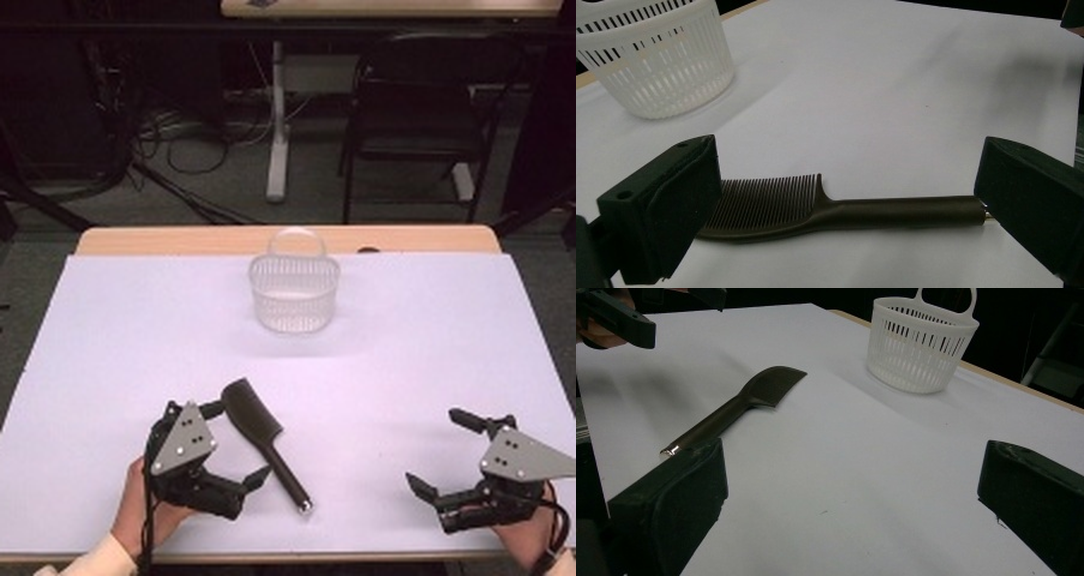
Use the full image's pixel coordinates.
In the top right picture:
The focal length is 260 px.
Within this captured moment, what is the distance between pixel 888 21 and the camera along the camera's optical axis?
422mm

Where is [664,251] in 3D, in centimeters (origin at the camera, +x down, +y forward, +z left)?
(2.6, 6.3, 4.1)

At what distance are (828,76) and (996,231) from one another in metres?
0.228

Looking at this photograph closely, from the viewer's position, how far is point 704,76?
0.895 feet

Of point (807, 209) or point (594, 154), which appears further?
point (594, 154)

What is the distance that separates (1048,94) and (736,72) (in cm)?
35.3

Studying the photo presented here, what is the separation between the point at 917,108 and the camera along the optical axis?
261mm

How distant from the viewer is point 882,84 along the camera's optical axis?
0.965 feet

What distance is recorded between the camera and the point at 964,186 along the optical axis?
0.636ft

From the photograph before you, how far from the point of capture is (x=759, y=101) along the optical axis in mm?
283

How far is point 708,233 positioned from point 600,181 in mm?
121

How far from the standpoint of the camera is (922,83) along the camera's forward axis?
0.291 meters

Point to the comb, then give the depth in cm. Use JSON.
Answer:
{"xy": [816, 210], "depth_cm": 17.6}

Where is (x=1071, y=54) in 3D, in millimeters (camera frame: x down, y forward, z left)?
(-110, 318, -296)

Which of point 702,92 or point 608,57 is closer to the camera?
point 608,57

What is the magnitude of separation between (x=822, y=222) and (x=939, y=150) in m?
0.119

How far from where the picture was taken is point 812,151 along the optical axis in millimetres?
226

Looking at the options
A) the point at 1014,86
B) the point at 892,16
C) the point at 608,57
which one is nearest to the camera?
the point at 608,57
